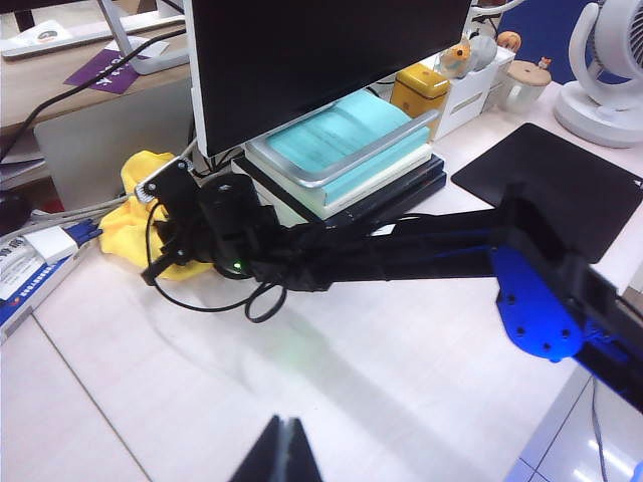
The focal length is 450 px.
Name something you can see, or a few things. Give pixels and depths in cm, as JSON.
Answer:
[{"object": "monitor", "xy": [323, 49], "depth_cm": 53.0}, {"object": "bare table", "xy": [402, 352], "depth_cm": 56.0}, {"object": "black mat", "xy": [548, 186], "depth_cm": 83.8}, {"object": "rag", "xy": [131, 226], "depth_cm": 60.2}]

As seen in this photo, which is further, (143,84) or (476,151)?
(476,151)

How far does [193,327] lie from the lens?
0.551 metres

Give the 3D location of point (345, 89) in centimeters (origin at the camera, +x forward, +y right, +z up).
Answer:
(60.8, 2.0, 20.3)

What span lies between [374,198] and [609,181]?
0.502 m

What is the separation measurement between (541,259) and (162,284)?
1.491 ft

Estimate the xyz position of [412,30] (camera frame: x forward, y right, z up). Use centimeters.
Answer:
(65.2, 11.7, 30.1)

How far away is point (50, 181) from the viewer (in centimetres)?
63.2

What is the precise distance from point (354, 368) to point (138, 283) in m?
0.294

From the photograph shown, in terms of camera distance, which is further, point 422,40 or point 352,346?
point 422,40

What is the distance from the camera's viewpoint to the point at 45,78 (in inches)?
25.28

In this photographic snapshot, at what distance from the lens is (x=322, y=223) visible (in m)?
0.632

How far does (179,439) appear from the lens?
18.13 inches

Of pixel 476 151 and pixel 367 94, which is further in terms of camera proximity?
pixel 476 151

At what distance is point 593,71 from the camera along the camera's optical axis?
3.234 ft

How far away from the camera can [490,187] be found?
32.15 inches

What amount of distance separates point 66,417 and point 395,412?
341 mm

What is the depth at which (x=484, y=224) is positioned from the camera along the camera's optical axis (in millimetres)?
340
